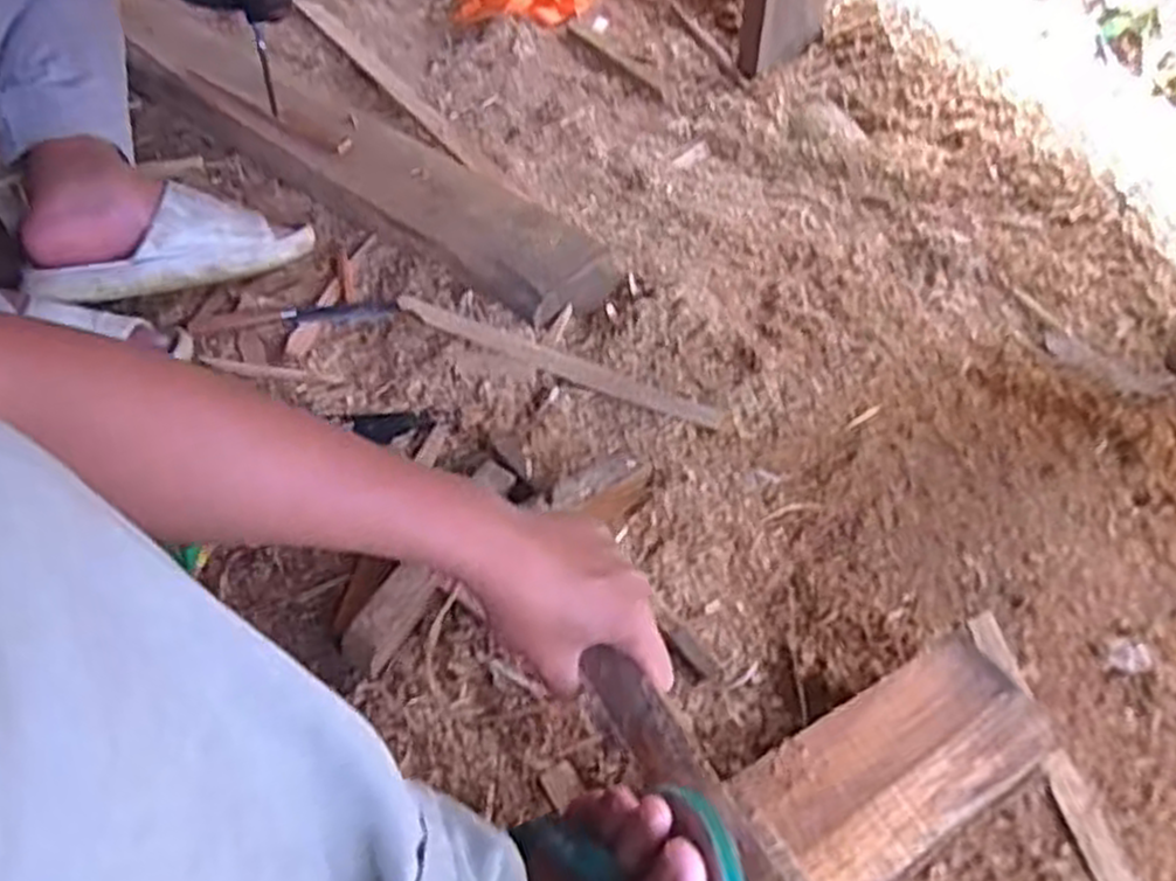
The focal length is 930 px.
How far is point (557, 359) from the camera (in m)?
0.914
